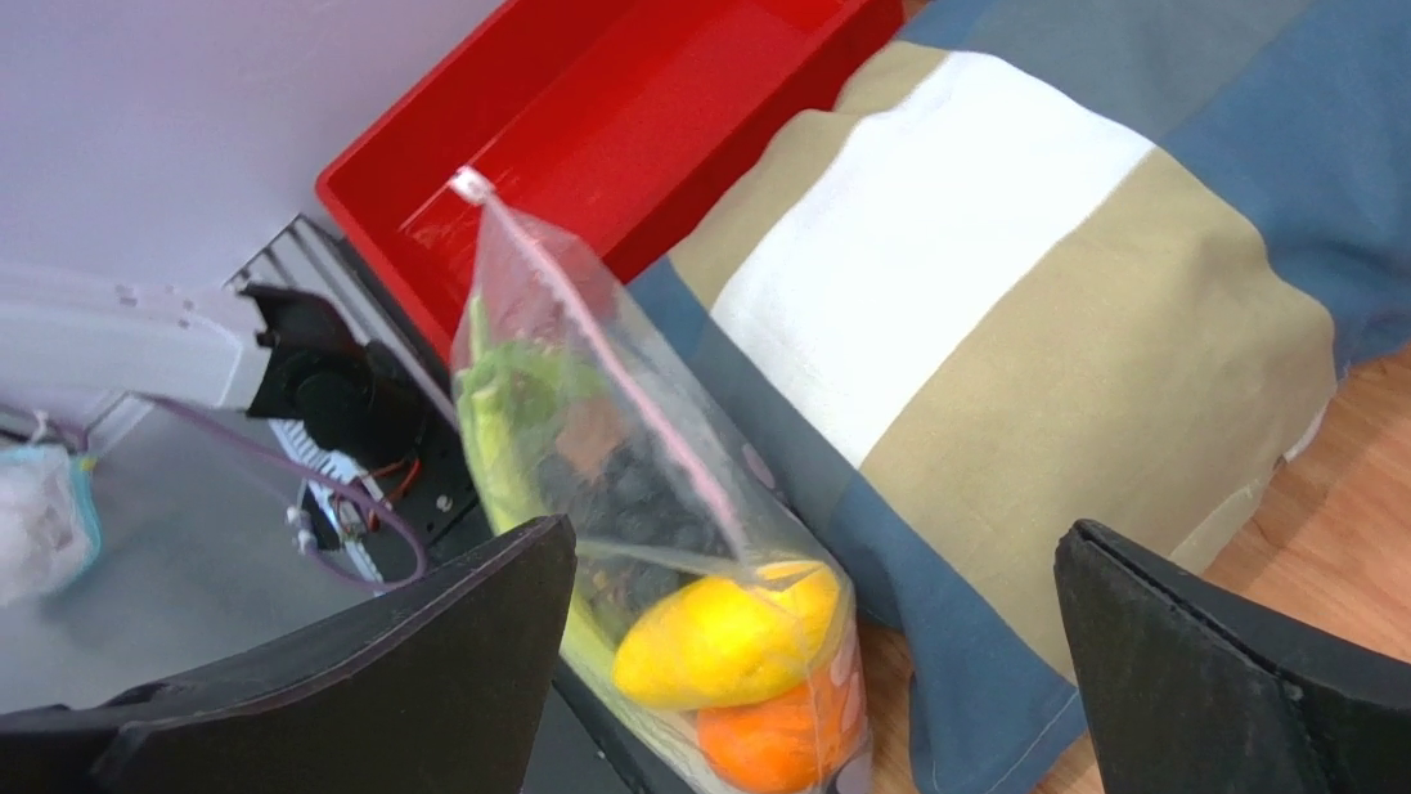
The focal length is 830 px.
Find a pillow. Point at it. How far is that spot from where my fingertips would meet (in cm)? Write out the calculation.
Where the fingertips would meet: at (809, 533), depth ~ 14.9 cm
Pillow: at (1163, 187), depth ~ 35.6 cm
Ahead = object depth - fingertip depth = 35.6 - 14.9 = 20.7 cm
Right of the fingertips ~ 15.2 cm
Down from the fingertips ~ -12.5 cm
Distance = sqrt(ahead**2 + right**2 + down**2) = sqrt(20.7**2 + 15.2**2 + (-12.5)**2) = 28.6 cm
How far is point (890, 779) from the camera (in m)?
0.453
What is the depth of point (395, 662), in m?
0.089
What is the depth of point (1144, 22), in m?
0.382
